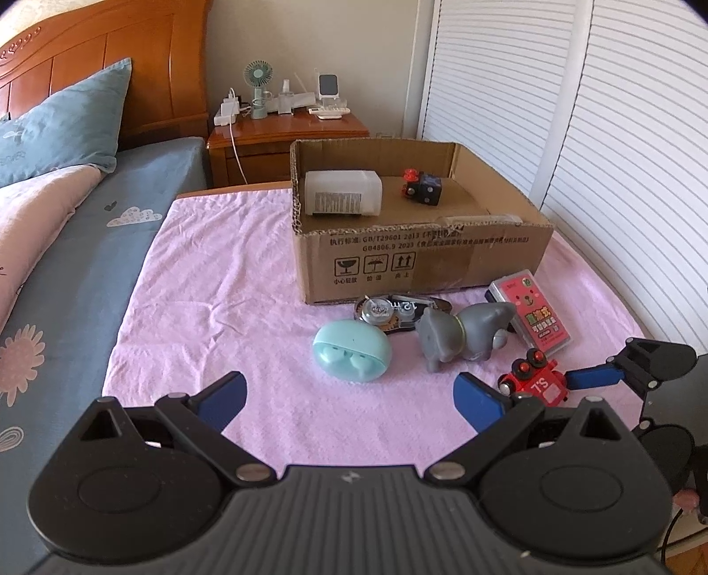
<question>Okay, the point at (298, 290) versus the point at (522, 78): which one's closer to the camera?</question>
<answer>The point at (298, 290).</answer>
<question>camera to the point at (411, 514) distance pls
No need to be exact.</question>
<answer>Around 46 mm.</answer>
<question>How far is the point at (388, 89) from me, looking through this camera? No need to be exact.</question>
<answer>Around 1142 mm.</answer>
